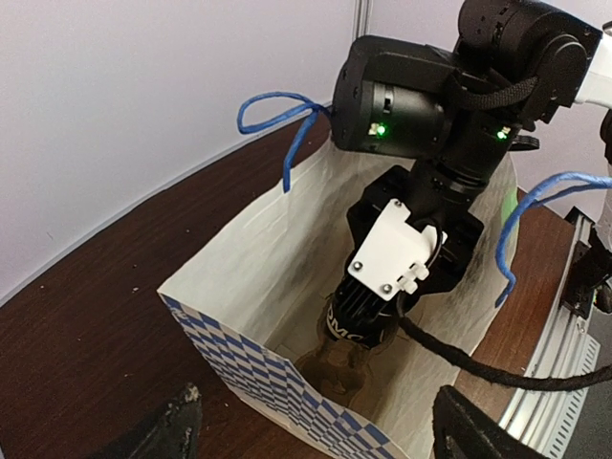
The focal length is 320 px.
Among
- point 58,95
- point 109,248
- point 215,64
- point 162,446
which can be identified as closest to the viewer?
point 162,446

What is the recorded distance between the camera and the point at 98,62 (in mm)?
384

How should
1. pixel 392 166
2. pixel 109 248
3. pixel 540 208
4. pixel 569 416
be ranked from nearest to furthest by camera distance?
pixel 392 166 < pixel 569 416 < pixel 109 248 < pixel 540 208

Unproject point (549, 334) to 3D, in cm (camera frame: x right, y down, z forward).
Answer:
(38.9, 15.7, 41.9)

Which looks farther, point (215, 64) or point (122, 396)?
point (215, 64)

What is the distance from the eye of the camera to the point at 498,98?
0.467 feet

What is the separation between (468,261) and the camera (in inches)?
8.86

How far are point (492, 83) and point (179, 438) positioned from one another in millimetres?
220

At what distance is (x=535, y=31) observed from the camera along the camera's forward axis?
11.4 cm

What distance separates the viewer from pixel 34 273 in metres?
0.46

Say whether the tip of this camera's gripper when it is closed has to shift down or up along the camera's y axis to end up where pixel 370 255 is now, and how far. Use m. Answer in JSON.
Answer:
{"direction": "up", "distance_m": 0.041}

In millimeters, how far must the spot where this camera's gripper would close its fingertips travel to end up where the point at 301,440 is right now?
302

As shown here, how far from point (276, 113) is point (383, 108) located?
0.65 metres

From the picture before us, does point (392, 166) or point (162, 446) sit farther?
point (392, 166)

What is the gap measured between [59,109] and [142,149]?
0.615 ft

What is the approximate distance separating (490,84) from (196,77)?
1.830ft

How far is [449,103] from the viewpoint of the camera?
0.16 m

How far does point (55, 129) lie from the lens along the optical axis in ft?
1.28

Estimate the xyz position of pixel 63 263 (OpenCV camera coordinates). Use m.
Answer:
(-0.471, 0.046, 0.477)

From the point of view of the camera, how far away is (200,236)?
0.53 m

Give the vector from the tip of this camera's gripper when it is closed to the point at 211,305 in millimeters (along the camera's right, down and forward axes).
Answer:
(-74, -6, 123)

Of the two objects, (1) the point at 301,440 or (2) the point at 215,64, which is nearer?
(1) the point at 301,440

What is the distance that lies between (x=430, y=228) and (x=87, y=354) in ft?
1.59

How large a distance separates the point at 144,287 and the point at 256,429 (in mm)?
279

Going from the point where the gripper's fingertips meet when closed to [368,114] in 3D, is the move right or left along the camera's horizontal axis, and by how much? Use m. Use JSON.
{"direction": "right", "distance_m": 0.027}

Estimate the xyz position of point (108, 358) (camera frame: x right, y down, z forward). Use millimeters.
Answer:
(-299, 173, 380)

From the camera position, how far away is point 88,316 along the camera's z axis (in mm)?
416
